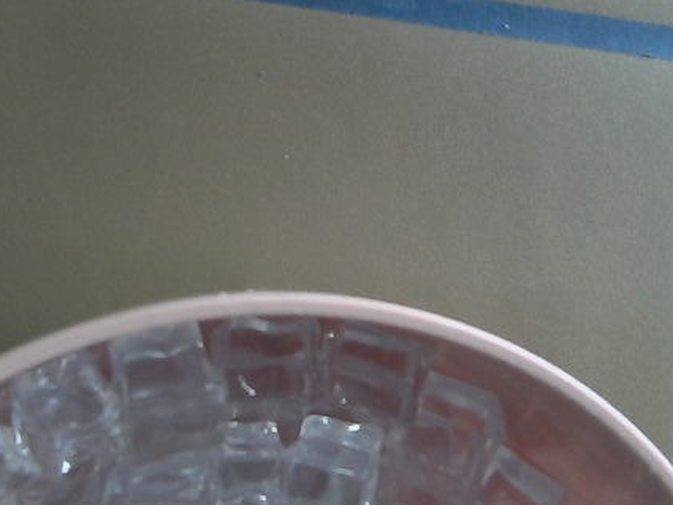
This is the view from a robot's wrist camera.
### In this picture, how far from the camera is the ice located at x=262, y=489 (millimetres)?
About 174 millimetres.

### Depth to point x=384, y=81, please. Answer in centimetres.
It's 21.8 centimetres away.

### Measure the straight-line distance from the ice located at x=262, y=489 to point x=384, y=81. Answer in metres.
Close to 0.120 metres.

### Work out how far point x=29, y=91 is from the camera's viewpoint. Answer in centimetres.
20.2 centimetres, roughly.

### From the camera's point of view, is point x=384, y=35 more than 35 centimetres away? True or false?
false

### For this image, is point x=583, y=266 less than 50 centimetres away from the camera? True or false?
true

